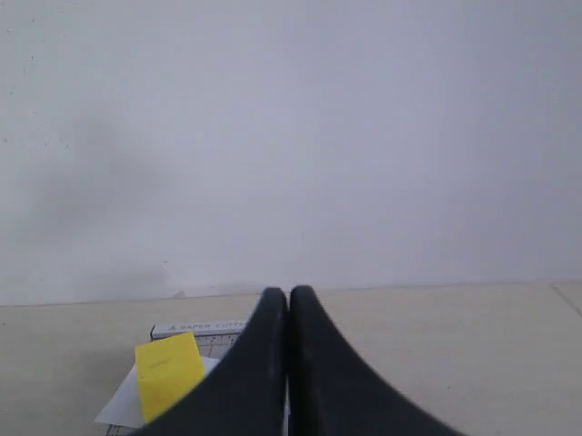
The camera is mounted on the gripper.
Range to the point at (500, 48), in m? ~0.592 m.
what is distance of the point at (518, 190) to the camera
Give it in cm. ~66.0 cm.
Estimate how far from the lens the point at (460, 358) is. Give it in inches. ~22.2 in.
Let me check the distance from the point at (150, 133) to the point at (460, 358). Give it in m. ~0.521 m.
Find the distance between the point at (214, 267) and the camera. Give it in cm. ~74.0 cm.
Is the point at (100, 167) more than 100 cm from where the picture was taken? No.
